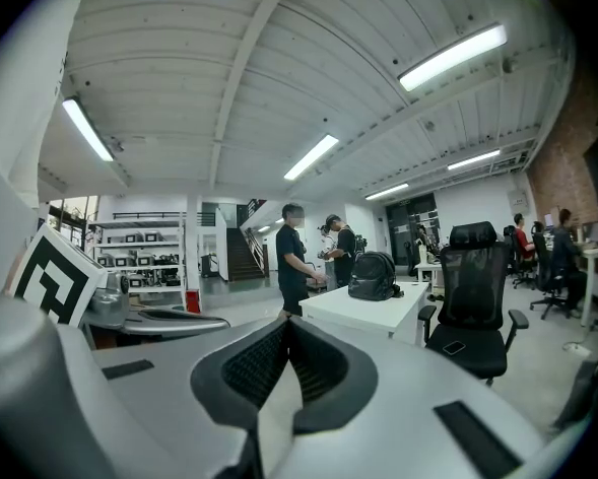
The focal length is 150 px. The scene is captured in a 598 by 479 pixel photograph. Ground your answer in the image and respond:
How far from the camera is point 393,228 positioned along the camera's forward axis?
4.895 meters

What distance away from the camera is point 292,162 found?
9.243ft

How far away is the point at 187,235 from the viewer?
271.9cm

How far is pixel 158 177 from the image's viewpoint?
7.970ft

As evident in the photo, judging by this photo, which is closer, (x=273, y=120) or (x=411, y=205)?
(x=273, y=120)

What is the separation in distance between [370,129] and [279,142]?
145.0 cm

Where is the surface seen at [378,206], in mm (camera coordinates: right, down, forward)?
(2821, -1176, 5108)

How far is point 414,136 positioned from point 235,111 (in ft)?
9.419

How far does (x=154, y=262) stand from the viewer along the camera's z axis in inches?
85.44

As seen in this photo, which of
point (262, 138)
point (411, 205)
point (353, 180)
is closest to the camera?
point (262, 138)

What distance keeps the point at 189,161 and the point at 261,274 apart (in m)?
4.297

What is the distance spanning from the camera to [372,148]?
251.7 cm

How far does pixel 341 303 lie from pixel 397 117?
8.192 ft

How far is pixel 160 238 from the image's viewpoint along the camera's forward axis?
7.505 feet

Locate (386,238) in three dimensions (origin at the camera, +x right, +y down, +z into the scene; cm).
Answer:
(300.3, -2.6, 491.6)

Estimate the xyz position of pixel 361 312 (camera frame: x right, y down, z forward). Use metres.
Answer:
(0.305, 0.346, 0.670)

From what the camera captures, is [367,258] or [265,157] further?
[265,157]

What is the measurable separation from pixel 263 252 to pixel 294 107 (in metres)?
4.513

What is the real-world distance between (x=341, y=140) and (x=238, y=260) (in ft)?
15.533

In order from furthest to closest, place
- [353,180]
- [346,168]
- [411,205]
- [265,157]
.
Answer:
[411,205] → [353,180] → [346,168] → [265,157]

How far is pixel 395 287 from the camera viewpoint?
0.840 metres

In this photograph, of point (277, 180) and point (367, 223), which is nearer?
point (277, 180)

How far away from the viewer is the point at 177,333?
0.091m
